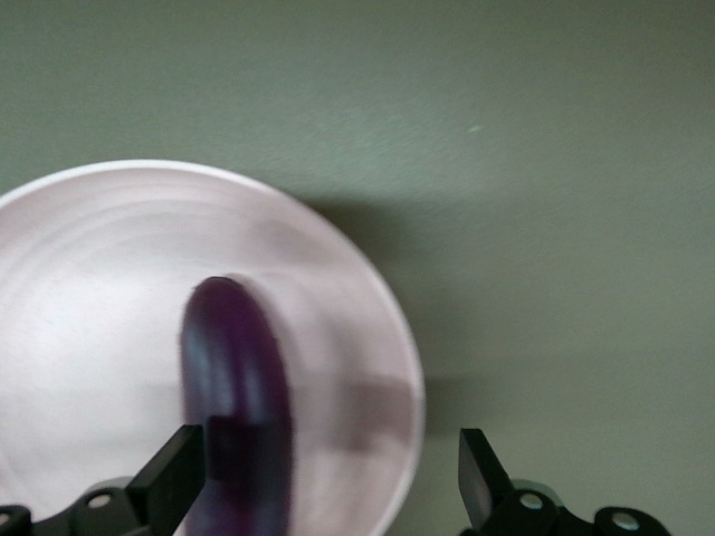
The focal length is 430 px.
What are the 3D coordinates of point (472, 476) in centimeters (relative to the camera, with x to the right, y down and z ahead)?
(3.3, 6.1, 12.9)

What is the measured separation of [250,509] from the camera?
15.0cm

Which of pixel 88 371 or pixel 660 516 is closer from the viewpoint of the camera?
pixel 88 371

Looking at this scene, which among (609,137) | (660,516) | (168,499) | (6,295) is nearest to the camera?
(168,499)

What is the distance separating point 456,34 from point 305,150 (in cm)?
8.0

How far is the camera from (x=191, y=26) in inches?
6.79

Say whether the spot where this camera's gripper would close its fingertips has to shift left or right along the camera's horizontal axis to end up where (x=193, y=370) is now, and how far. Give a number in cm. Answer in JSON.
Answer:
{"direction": "left", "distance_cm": 4.9}

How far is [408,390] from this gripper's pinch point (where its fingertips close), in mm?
35

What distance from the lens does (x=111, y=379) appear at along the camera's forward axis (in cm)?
18.4

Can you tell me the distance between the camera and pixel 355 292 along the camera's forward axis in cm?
17.5

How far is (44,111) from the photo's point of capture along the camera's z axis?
0.565 ft

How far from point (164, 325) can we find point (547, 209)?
0.176 meters

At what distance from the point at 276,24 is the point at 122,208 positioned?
0.096 metres

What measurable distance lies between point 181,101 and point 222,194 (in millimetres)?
47

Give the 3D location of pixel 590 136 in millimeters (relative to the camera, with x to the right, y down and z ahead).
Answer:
(103, -61, 192)

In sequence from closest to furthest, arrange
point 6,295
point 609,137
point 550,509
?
point 550,509
point 6,295
point 609,137

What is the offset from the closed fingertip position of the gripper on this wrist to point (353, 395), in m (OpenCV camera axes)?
(0.007, -0.007, 0.029)

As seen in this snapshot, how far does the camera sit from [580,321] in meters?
0.205

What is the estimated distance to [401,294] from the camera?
196 mm

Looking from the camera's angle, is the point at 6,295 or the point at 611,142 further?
the point at 611,142

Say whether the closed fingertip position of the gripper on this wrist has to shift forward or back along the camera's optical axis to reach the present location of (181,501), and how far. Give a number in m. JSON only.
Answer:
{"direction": "back", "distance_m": 0.033}

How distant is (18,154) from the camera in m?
0.173

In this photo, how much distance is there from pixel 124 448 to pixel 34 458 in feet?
0.119

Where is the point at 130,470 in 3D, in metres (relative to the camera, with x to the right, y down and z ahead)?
(-0.103, 0.088, 0.191)

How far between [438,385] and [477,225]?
0.077 metres

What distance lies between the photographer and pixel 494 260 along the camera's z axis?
19.7 centimetres
